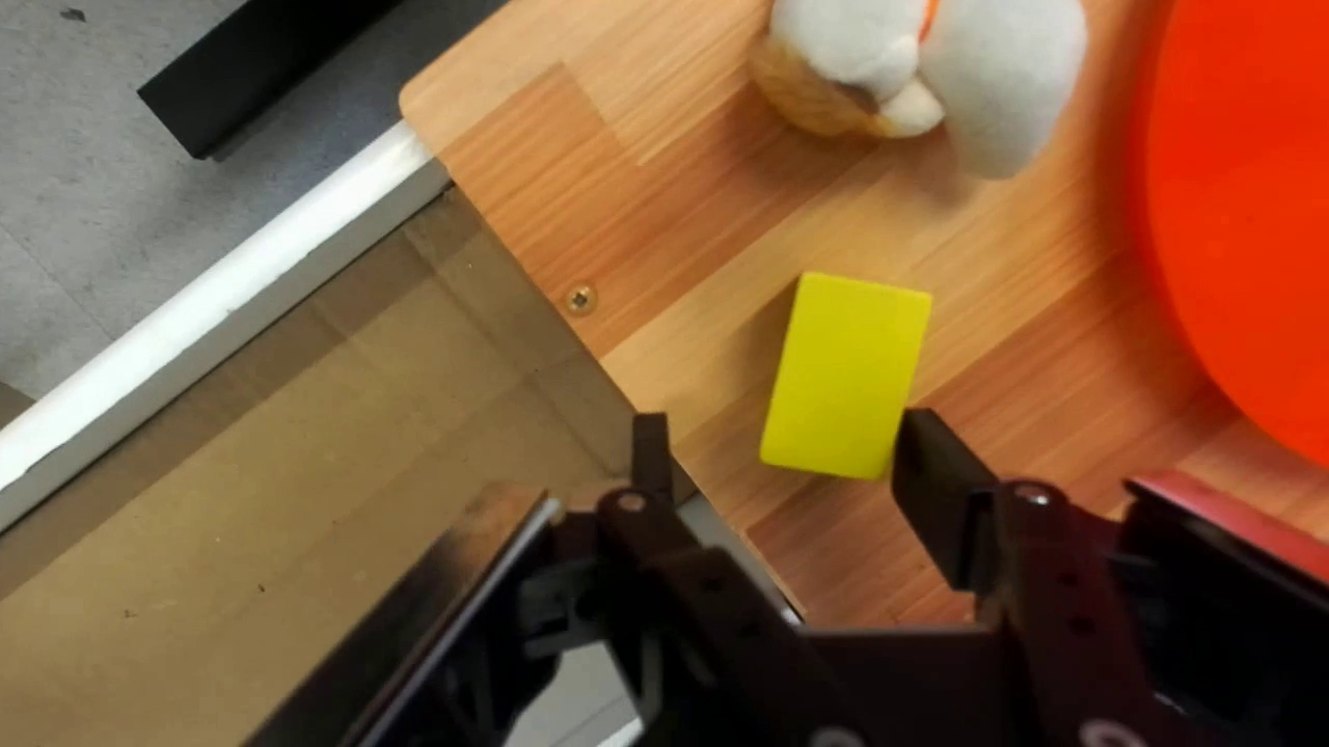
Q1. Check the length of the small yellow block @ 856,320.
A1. Roughly 4.3 centimeters at its longest.

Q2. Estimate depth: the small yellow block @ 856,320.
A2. Approximately 16.1 centimeters.

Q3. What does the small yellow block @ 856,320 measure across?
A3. My estimate is 2.8 centimeters.

